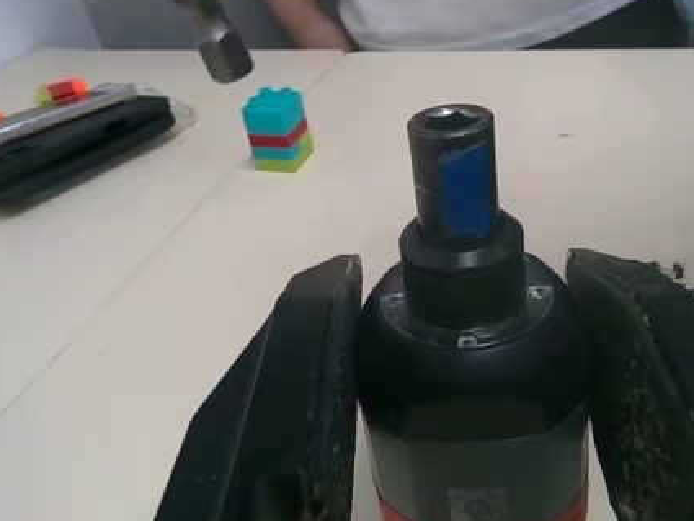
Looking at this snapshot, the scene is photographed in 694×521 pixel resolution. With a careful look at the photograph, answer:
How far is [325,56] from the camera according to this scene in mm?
679

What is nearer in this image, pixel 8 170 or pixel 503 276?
pixel 503 276

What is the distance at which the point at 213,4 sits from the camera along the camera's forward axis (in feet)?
0.301

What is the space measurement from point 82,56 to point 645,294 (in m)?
0.826

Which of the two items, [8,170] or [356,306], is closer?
[356,306]

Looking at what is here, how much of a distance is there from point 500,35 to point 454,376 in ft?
2.071

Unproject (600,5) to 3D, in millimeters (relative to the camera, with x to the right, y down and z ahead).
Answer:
(258, -260, 625)

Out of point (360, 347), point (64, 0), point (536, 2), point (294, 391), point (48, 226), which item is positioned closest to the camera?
point (294, 391)

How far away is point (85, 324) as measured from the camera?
35.6 centimetres

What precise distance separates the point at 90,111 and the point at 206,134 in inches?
3.59

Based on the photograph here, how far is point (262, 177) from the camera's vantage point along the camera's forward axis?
0.453 metres

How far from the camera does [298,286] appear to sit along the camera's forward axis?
3.28 inches

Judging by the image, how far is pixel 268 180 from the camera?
0.447m

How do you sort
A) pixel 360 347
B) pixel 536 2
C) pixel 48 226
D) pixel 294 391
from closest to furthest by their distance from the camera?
pixel 294 391, pixel 360 347, pixel 48 226, pixel 536 2

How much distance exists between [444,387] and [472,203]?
2.2 cm

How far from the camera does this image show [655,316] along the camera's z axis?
0.068 m

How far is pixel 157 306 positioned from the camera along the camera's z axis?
358 mm

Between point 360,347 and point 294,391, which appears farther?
point 360,347

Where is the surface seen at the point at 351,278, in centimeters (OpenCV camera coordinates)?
(0.1, 0.2, 8.9)

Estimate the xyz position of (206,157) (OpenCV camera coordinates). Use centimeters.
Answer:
(-10.3, -7.7, 49.1)

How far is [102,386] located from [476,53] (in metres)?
0.463

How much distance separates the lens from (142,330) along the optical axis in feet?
1.126
